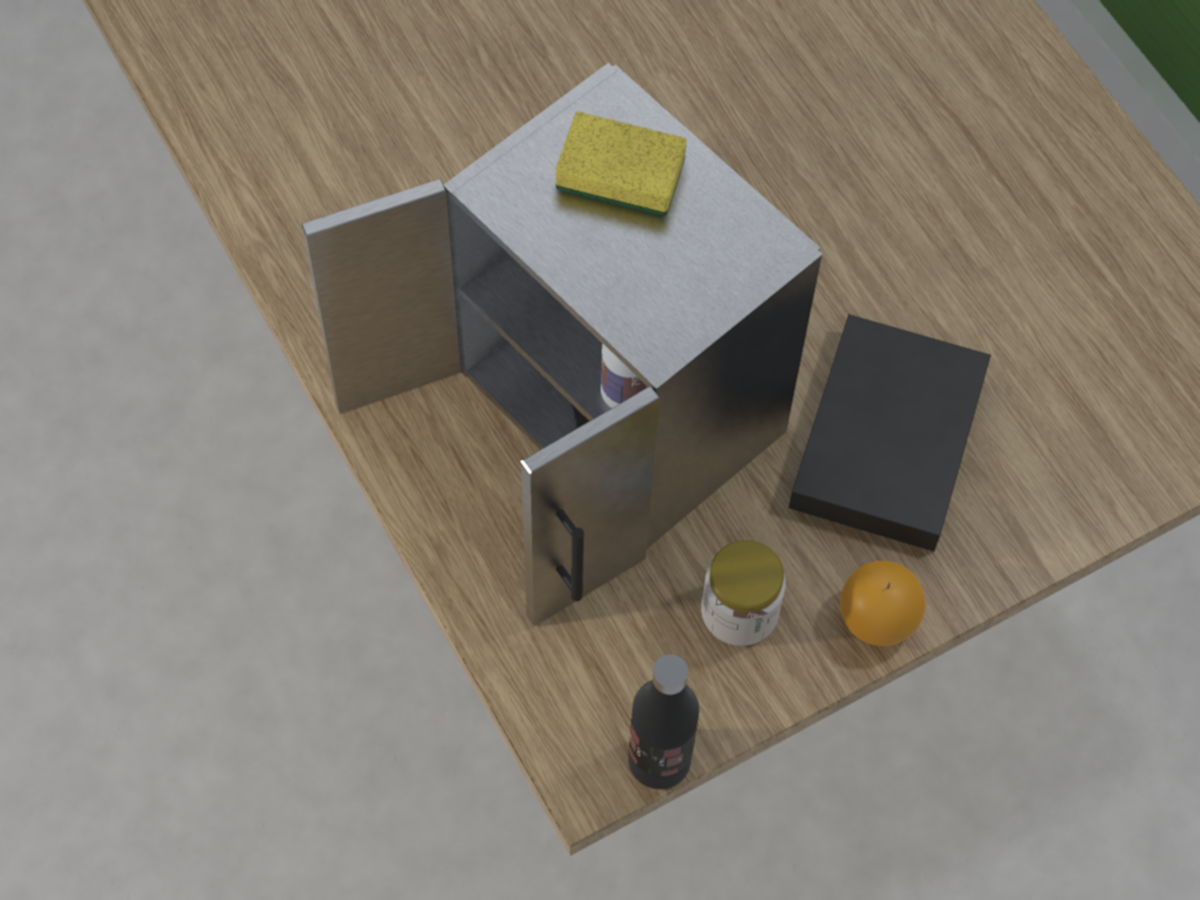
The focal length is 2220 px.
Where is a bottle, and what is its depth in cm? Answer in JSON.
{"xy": [663, 726], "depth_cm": 194.8}
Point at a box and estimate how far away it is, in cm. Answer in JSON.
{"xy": [890, 432], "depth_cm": 221.5}
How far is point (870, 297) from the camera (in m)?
2.331
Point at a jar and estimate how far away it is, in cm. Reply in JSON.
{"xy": [743, 593], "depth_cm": 207.4}
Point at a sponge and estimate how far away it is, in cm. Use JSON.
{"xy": [620, 163], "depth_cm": 195.6}
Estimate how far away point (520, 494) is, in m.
2.221
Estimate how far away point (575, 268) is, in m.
1.943
